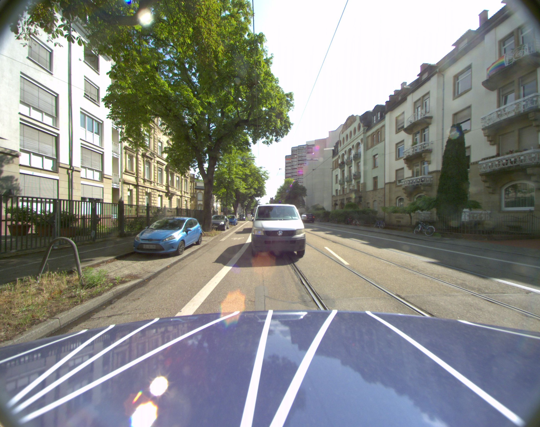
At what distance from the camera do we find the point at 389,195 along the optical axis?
26152 millimetres

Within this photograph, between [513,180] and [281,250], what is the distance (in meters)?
18.5

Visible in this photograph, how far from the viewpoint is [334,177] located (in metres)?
46.0

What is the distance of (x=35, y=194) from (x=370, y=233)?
2408 cm

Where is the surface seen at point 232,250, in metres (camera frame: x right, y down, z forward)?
(-1.78, 1.62, 8.75)

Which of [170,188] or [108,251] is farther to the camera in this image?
[170,188]

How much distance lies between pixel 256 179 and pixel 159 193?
13745 mm

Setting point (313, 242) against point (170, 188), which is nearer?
point (313, 242)

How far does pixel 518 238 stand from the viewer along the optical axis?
35.4 feet

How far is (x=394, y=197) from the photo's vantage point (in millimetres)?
25582

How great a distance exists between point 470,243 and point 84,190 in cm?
2673

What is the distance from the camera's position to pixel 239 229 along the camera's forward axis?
68.9ft

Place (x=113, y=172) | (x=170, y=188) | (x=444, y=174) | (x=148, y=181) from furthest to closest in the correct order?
(x=170, y=188) > (x=148, y=181) > (x=113, y=172) > (x=444, y=174)

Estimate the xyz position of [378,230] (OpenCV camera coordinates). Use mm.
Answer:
(10030, 1394, 17673)

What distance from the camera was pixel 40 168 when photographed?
12194 mm

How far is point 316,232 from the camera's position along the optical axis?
16811 millimetres

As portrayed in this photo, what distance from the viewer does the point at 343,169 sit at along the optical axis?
39929 mm

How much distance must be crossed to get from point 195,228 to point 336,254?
266 inches

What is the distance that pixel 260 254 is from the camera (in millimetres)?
5971

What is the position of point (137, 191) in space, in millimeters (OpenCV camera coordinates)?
(-15132, -2782, 21521)

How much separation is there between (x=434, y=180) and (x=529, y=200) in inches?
271

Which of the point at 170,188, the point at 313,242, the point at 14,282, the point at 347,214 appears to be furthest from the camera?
the point at 170,188

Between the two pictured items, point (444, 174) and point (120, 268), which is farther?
point (444, 174)
